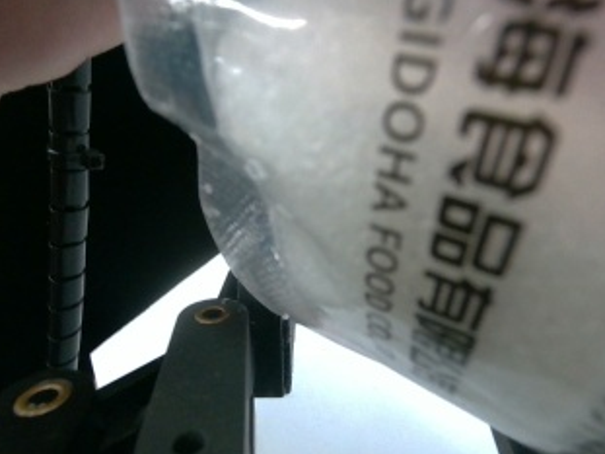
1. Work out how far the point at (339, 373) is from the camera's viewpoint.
27.9 centimetres
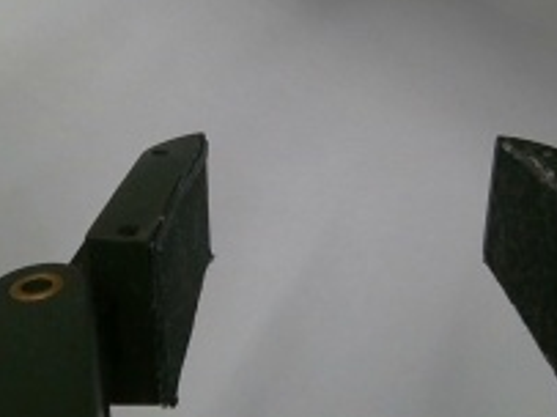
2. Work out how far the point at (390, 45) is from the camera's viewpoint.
26.0 centimetres
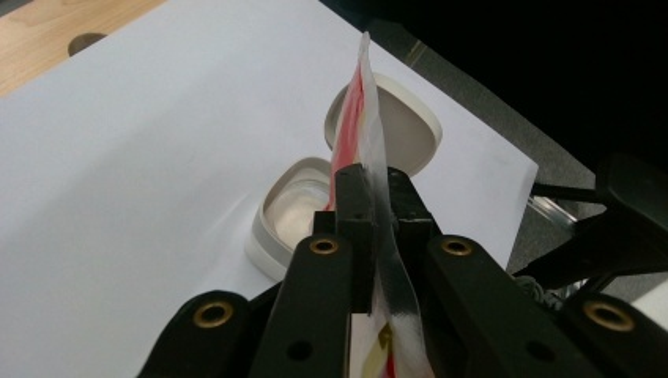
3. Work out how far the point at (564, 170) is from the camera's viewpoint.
138.4 centimetres
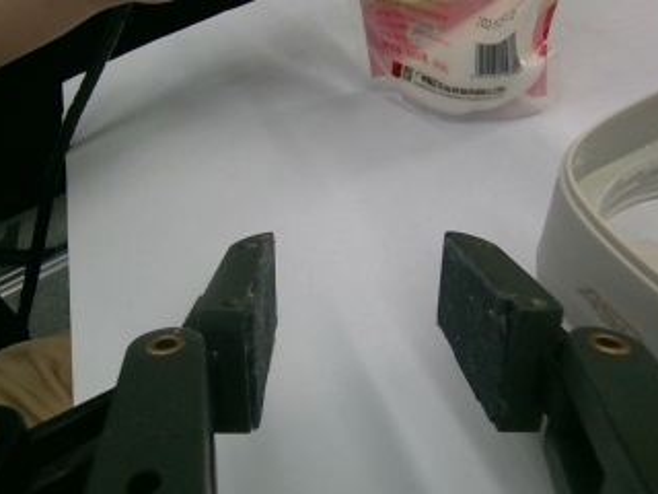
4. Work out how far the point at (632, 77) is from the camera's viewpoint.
26.6 centimetres
